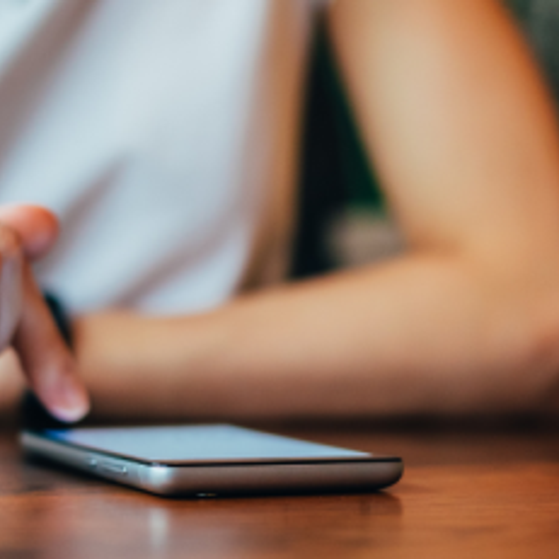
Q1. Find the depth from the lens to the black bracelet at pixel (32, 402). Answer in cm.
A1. 55.1 centimetres.

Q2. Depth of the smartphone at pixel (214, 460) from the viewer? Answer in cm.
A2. 37.3 centimetres.

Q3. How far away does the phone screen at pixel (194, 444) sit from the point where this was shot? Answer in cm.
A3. 41.1 centimetres.

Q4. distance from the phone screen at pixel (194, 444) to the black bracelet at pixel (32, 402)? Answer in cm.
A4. 15.4 centimetres.

